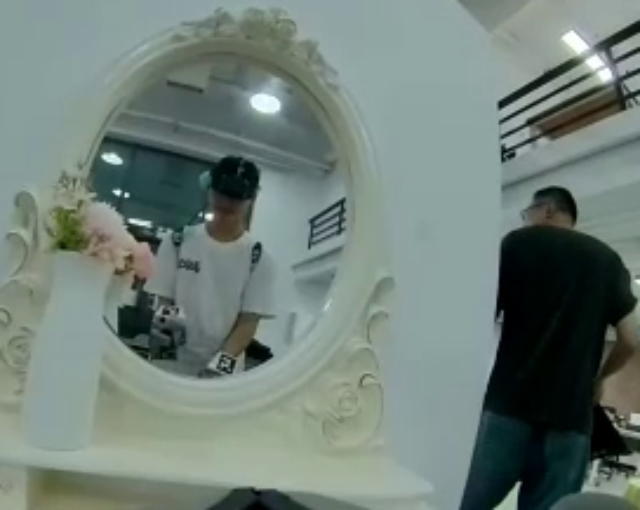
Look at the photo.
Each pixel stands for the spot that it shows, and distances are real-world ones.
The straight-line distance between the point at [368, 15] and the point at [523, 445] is 1267 millimetres.
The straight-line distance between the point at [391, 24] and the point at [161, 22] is 516 millimetres.
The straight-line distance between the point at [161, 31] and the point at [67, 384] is 575 millimetres.
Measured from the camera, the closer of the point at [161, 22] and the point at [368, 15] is the point at [161, 22].
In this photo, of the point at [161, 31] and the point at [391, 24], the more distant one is the point at [391, 24].
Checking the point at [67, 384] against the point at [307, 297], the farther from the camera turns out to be the point at [307, 297].
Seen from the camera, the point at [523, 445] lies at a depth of 988 millimetres.
